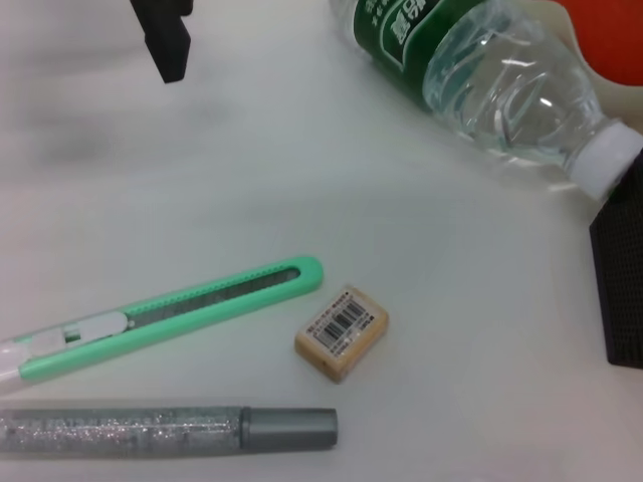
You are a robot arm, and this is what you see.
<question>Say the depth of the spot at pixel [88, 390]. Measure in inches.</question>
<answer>That's 8.7 inches.</answer>
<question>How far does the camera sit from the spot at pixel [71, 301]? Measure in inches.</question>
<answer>Its depth is about 9.4 inches.</answer>
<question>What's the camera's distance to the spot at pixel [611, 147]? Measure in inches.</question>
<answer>The spot at pixel [611, 147] sits about 10.2 inches away.</answer>
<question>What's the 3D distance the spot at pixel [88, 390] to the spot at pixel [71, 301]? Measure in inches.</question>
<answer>Straight line: 1.5 inches.</answer>
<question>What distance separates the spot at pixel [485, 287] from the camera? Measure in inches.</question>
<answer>Depth: 10.2 inches.</answer>
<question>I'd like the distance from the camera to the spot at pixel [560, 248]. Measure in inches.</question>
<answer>I'd say 10.8 inches.</answer>
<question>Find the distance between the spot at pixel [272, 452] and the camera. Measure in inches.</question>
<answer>The depth is 8.3 inches.</answer>
